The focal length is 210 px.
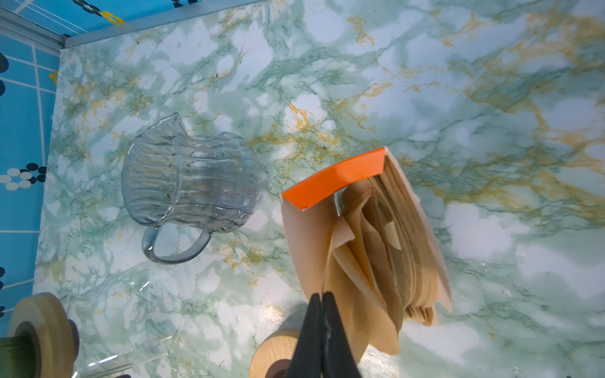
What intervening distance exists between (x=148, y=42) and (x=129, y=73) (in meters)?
0.064

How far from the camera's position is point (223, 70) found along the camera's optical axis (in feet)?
0.917

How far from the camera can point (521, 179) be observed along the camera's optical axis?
0.525 ft

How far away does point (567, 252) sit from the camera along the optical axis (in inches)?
5.84

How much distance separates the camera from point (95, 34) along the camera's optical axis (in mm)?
441

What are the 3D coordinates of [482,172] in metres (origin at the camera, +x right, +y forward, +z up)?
(0.130, 0.169, 0.008)

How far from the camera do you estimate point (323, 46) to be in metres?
0.226

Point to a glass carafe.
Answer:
[189, 193]

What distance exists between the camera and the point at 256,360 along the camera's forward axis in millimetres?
210

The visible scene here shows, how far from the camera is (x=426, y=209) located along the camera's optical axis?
18.3cm

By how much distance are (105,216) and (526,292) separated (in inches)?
22.50

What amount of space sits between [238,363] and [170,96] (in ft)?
1.169

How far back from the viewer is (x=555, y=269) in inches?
5.92

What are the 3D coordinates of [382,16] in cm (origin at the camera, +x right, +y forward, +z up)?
(6.0, 20.4, 15.2)

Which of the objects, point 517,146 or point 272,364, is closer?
point 517,146

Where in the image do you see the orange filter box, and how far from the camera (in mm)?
[334, 178], 100 mm

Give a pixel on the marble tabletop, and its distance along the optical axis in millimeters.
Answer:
(491, 98), 169 millimeters

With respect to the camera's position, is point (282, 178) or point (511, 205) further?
point (282, 178)

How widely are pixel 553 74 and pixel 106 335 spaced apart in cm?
64.4

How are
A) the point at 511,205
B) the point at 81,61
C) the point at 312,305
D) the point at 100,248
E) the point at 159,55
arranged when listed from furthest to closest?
the point at 81,61, the point at 100,248, the point at 159,55, the point at 511,205, the point at 312,305
